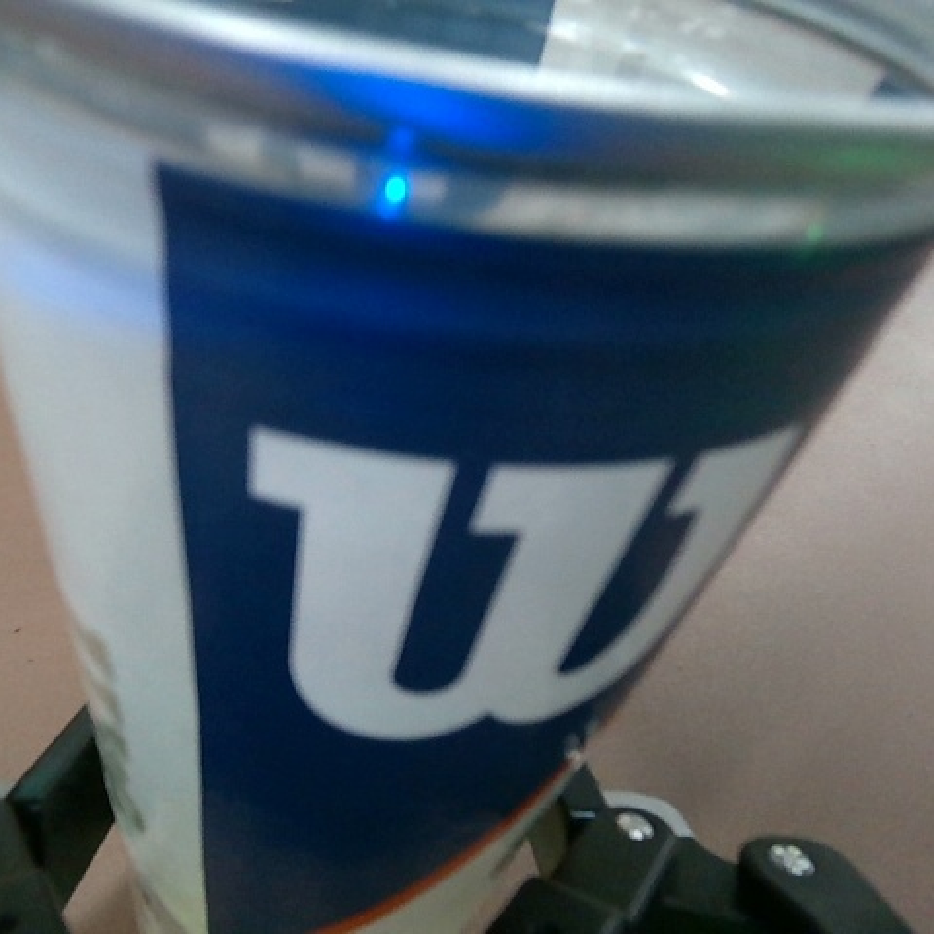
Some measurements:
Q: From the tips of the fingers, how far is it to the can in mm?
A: approximately 115 millimetres
